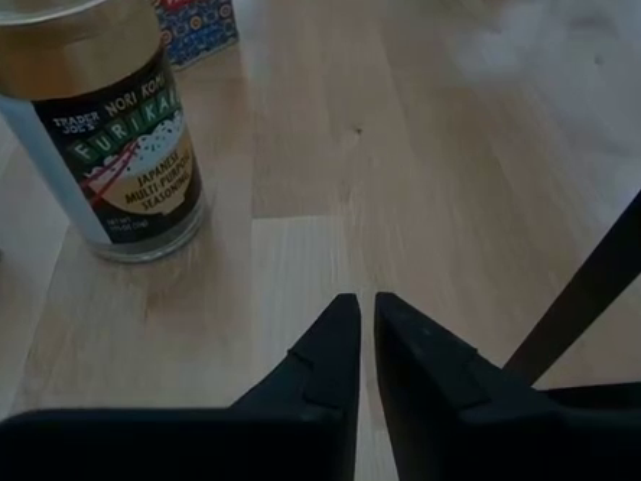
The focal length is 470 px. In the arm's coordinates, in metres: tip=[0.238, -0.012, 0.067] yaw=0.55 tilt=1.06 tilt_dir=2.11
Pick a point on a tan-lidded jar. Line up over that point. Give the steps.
Tan-lidded jar: pixel (101, 116)
Where the gripper would land: (346, 427)
Error right in the image ≈ -0.085 m
Error up in the image ≈ 0.074 m
Image right, in the arm's axes = (cos(yaw), sin(yaw)) = (cos(0.55), sin(0.55)) = (0.853, 0.523)
Image up, in the arm's axes = (-sin(yaw), cos(yaw)) = (-0.523, 0.853)
Move = error right × image right + error up × image up = -0.085 × (0.853, 0.523) + 0.074 × (-0.523, 0.853) = (-0.111, 0.019) m
Target = tip + move = (0.238, -0.012) + (-0.111, 0.019) = (0.127, 0.007) m
Length of the move = √((-0.111)² + 0.019²) = 0.113 m
Already lined up (within 0.02 m)? 0.113 ≥ 0.02, so no
